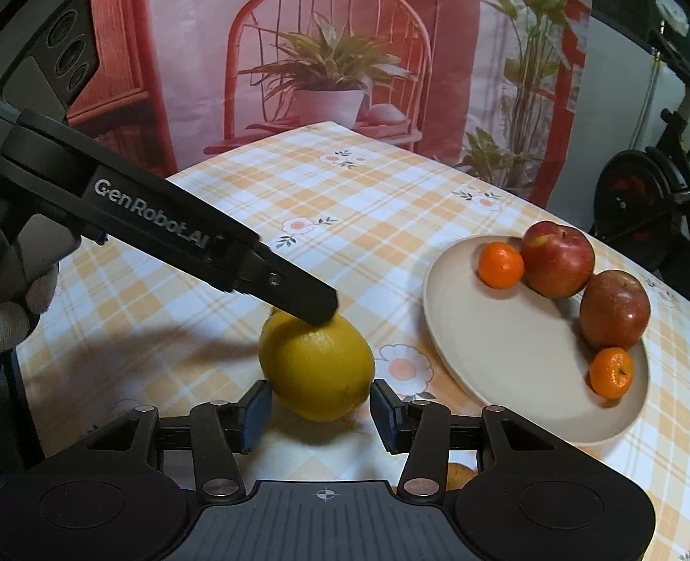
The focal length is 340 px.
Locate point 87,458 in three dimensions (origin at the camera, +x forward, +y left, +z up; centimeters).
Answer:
(5.0, 5.5, -3.7)

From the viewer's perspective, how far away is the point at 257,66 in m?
0.53

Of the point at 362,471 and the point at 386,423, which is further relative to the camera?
the point at 362,471

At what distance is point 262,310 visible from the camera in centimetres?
24.0

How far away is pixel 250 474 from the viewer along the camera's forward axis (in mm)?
152

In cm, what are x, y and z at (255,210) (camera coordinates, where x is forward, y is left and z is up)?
(34.2, 9.2, 7.3)

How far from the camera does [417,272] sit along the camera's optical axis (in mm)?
278

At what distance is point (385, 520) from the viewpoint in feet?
0.15

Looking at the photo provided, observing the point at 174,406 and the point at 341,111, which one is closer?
the point at 174,406

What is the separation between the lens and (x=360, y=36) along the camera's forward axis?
0.53 meters

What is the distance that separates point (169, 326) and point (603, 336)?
318mm

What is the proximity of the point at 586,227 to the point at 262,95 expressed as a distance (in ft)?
4.78

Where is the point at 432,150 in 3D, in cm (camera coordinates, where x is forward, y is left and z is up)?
(74.9, -20.8, 30.7)

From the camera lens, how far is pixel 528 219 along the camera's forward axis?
0.37 m

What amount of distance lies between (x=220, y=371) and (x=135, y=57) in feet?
1.95

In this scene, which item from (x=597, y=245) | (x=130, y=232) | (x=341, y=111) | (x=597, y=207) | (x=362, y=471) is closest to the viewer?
(x=130, y=232)

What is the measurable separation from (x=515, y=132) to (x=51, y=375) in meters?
0.98

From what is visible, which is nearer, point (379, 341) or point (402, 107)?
point (379, 341)

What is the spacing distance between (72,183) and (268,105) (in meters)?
0.62

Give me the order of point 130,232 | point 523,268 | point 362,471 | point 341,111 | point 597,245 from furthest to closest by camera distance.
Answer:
point 341,111 → point 597,245 → point 523,268 → point 362,471 → point 130,232

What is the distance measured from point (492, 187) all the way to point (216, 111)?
19.80 inches

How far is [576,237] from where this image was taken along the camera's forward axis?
22.6 centimetres

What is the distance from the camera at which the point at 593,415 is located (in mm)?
170
